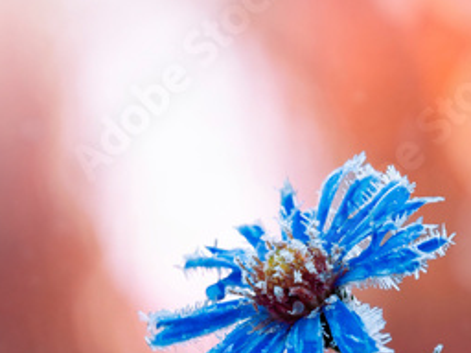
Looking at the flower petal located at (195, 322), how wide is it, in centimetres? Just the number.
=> 0.3
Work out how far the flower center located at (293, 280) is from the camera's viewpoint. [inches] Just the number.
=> 5.6
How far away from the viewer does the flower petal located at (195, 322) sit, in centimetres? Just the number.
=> 14.6
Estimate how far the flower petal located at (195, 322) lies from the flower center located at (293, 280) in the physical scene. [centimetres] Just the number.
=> 1.3
